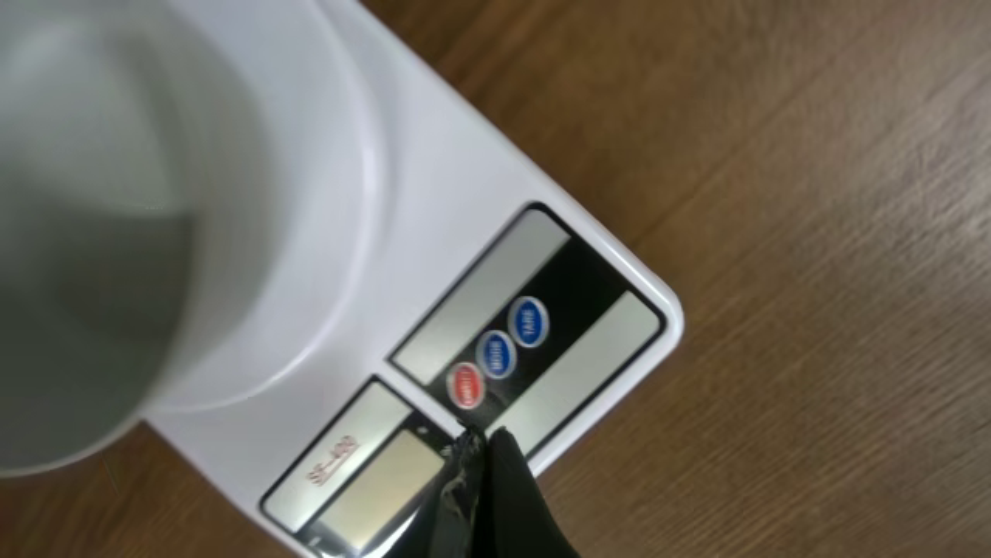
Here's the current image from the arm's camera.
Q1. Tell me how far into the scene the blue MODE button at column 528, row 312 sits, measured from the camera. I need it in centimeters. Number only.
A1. 15.0

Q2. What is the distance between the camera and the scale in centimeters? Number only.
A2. 15.2

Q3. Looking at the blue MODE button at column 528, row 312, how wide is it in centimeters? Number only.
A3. 1.2

